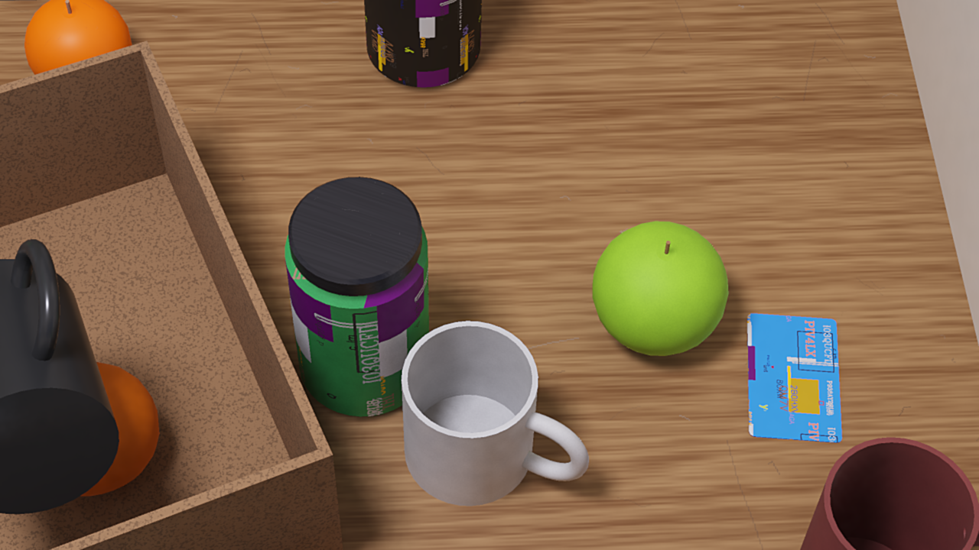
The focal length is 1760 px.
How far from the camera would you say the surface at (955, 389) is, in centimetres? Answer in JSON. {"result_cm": 104.7}
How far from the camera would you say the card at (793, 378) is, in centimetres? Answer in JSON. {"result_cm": 104.8}
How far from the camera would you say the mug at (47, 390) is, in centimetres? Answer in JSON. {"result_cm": 84.0}
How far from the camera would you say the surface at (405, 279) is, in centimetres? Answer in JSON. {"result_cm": 93.4}
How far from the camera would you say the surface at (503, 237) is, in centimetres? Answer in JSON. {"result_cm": 110.3}
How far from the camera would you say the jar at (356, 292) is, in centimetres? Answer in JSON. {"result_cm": 92.0}
